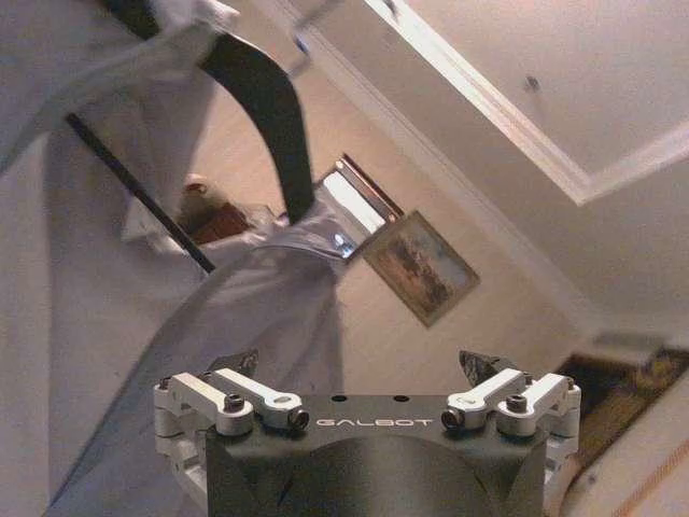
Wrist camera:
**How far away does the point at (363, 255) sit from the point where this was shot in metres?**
about 3.65 metres

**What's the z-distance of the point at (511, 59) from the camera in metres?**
about 2.38 metres

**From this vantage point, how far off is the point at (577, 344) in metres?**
about 3.52 metres

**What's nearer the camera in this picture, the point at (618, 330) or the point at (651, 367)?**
the point at (651, 367)

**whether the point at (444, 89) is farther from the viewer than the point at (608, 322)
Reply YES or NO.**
NO

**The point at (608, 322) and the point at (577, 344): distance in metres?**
about 0.30 metres

